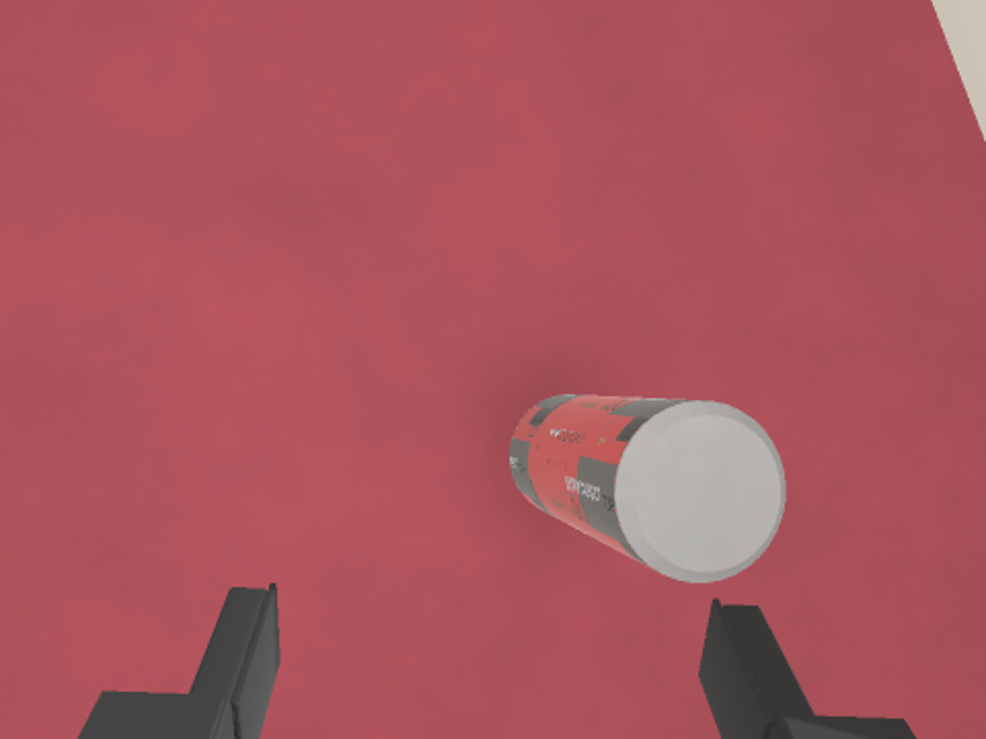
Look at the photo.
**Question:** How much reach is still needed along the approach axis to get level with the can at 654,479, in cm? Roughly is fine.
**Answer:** approximately 10cm

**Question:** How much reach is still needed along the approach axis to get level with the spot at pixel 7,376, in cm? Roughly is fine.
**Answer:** approximately 19cm

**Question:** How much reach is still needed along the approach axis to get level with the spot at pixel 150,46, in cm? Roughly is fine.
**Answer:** approximately 26cm

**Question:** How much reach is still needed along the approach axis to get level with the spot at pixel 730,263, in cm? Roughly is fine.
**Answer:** approximately 26cm

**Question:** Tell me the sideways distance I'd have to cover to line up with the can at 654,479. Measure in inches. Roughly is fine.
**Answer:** 2in right

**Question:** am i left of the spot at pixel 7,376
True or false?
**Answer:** false

